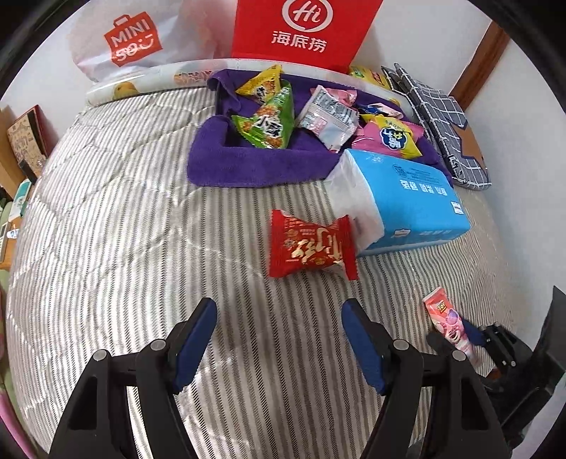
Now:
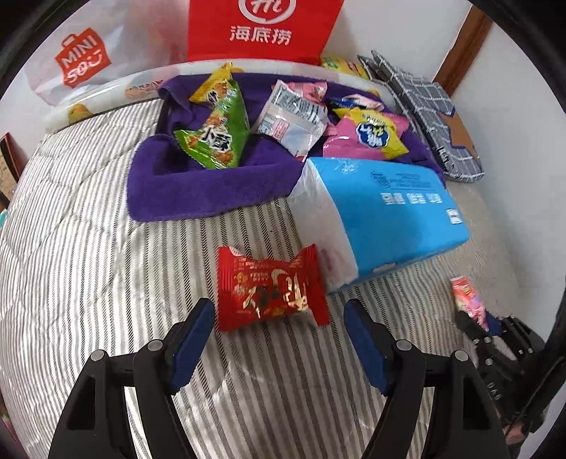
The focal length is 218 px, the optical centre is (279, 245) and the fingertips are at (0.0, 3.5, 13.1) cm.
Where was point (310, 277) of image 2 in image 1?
[344, 239]
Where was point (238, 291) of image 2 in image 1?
[288, 243]
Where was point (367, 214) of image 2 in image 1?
[390, 192]
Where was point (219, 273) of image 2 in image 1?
[271, 230]
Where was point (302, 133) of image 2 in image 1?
[337, 131]
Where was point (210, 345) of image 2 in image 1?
[259, 289]
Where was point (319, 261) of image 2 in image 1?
[351, 228]
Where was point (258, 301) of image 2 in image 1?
[305, 251]
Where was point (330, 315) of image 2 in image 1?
[358, 274]
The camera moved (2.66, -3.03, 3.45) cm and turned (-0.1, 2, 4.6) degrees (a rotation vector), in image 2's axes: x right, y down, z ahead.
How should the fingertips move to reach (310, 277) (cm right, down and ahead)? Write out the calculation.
Match in image 1: (344, 239)
Lens distortion: small
With the camera's turn undone = (344, 239) rotated by (0.1, -2, -4.6) degrees = (335, 234)
Shift in y = 234 - 277 = -43 px
Pixels from centre = 234 - 245 = -11 px
Depth = (focal length × move down - pixels from centre × move ahead) / shift = (218 × (-3.03) - (-11) × 3.45) / (-43) = (-660.54 - (-37.95)) / (-43) = -622.59 / (-43) = 14.5 cm
Right of the camera = (x - centre x) × depth / focal length = (310 - 279) × 14.5 / 218 = 2.1 cm
Down from the camera = (y - centre y) × depth / focal length = (277 - 245) × 14.5 / 218 = 2.1 cm
Offset = (right, down, depth) - fingertips = (2.1, 2.1, 14.5) - (0.0, 3.5, 13.1) = (2.1, -1.4, 1.4) cm
Is that point where the fingertips would close? no
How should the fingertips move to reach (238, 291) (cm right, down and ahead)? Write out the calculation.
Match in image 1: (288, 243)
Lens distortion: small
With the camera's turn undone = (288, 243) rotated by (0.1, -2, -4.6) degrees = (280, 242)
Shift in y = 242 - 291 = -49 px
Pixels from centre = 242 - 245 = -3 px
Depth = (focal length × move down - pixels from centre × move ahead) / shift = (218 × (-3.03) - (-3) × 3.45) / (-49) = (-660.54 - (-10.35)) / (-49) = -650.19 / (-49) = 13.3 cm
Right of the camera = (x - centre x) × depth / focal length = (238 - 279) × 13.3 / 218 = -2.5 cm
Down from the camera = (y - centre y) × depth / focal length = (291 - 245) × 13.3 / 218 = 2.8 cm
Offset = (right, down, depth) - fingertips = (-2.5, 2.8, 13.3) - (0.0, 3.5, 13.1) = (-2.5, -0.7, 0.2) cm
Is that point where the fingertips would close? maybe
